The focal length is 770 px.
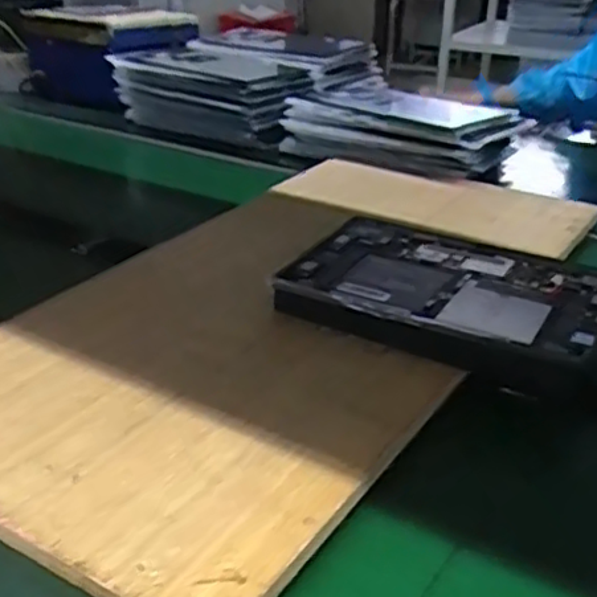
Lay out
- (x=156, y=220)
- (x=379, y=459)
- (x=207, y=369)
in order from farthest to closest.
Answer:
1. (x=156, y=220)
2. (x=207, y=369)
3. (x=379, y=459)

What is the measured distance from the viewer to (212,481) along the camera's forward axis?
0.47m

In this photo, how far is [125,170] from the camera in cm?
117.8

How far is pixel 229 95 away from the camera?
1.12m

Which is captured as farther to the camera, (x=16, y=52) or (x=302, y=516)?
(x=16, y=52)

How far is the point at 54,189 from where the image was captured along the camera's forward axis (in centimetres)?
121.2

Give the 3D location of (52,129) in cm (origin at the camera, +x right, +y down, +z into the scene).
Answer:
(-41.8, -28.6, 132.7)

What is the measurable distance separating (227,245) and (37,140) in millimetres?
630

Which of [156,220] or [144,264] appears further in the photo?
[156,220]

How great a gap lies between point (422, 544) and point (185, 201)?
0.85 metres

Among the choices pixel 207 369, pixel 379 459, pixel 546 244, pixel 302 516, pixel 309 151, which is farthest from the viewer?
pixel 309 151

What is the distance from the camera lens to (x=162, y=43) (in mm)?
1317

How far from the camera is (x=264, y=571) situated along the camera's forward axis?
1.312ft

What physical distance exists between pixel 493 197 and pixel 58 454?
61.9 centimetres

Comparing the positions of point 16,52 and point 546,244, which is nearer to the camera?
point 546,244

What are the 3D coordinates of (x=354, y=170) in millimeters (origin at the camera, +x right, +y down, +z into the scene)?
(70, -163, 1008)

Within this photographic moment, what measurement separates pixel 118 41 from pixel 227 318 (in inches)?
30.80

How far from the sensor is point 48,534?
42.2 cm

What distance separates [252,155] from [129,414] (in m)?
0.65

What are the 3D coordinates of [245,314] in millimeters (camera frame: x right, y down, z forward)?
(-45, 14, 649)

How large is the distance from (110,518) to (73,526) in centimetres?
2.1

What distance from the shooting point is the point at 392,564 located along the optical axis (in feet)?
1.43

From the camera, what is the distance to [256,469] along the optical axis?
0.48 metres
